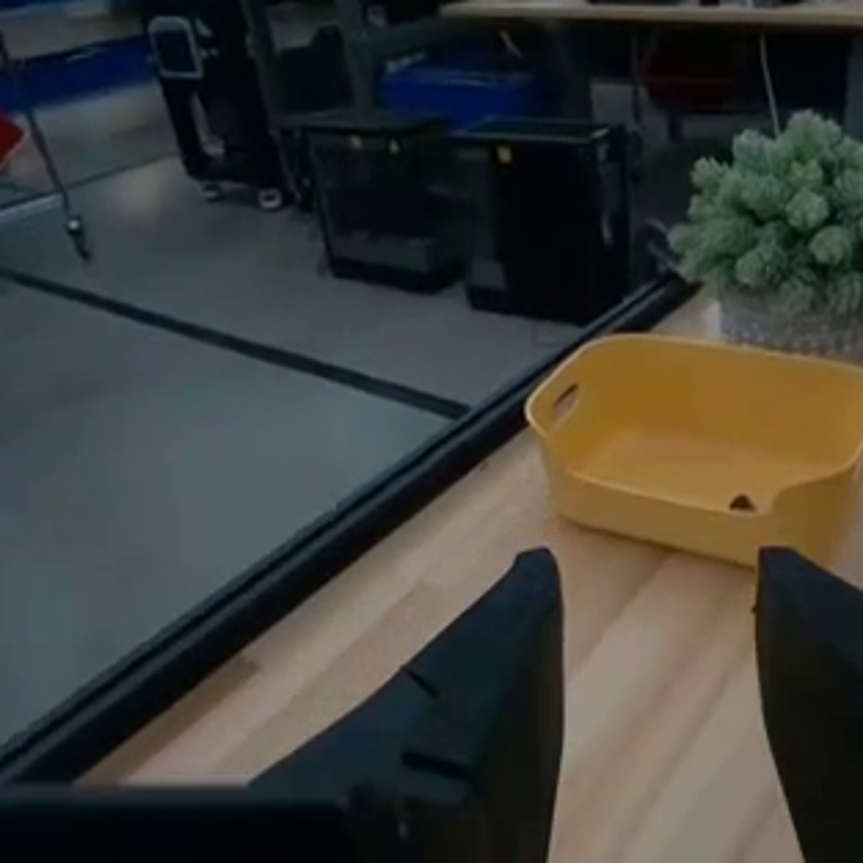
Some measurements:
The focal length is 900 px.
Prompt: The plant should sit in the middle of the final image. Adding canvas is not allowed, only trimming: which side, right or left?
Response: left

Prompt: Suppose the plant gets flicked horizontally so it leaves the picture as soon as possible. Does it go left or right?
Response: right

